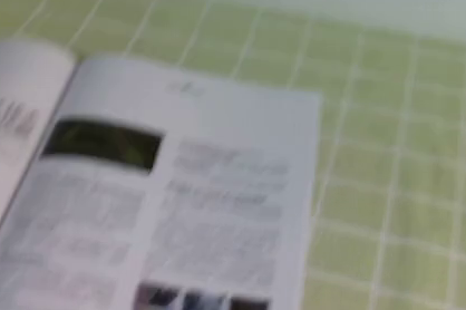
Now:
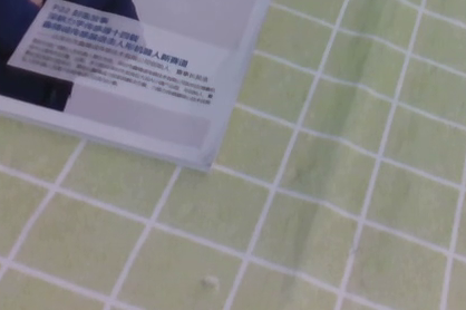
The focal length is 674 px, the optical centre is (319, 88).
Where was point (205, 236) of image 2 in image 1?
out of view
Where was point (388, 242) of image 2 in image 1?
out of view
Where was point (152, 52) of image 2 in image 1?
out of view
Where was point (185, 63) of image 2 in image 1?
out of view
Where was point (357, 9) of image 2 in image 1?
[384, 269]
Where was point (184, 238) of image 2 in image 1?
out of view
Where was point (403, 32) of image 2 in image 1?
[431, 289]
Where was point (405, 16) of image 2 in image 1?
[431, 268]
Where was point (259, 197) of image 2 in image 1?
out of view
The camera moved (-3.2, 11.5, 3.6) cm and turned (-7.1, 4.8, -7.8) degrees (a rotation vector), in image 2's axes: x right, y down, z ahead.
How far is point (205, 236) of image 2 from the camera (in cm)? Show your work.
In image 1: out of view, so can't triangulate
Depth by eye ≈ 31.9 cm
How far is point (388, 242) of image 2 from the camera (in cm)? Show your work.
In image 1: out of view, so can't triangulate
Depth by eye ≈ 33.7 cm
